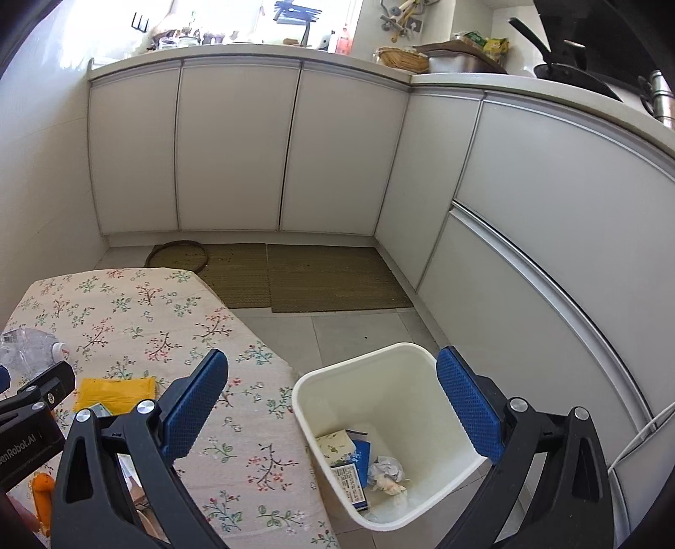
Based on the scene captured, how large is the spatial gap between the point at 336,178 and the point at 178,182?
58.6cm

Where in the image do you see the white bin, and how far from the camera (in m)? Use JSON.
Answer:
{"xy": [329, 380], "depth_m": 0.336}

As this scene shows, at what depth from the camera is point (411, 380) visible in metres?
0.401

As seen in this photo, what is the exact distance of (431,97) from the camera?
652mm

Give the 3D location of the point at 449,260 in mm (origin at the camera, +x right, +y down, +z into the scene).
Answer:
(321, -51, 662)

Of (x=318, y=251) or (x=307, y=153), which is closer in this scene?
(x=307, y=153)

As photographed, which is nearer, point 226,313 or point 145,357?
point 145,357

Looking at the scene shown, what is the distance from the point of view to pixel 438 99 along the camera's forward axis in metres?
0.622

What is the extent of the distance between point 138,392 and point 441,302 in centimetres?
72.0

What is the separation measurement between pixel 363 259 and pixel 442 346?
51.3 cm

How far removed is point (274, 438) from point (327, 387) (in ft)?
0.385

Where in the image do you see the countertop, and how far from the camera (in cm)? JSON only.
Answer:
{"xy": [484, 80], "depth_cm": 41.2}

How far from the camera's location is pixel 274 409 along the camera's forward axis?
0.272 metres

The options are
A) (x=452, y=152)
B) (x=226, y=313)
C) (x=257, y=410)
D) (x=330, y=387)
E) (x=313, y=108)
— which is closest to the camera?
(x=257, y=410)

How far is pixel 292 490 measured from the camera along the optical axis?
19.6cm

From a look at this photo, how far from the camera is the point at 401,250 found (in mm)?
906

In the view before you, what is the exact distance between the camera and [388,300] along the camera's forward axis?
0.910 m

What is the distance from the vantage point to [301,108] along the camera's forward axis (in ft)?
2.405

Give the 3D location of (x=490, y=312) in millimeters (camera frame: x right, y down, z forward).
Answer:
(363, 75, 517)
